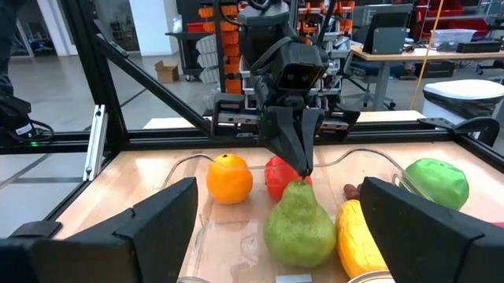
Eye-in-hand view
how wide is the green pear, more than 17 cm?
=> Nope.
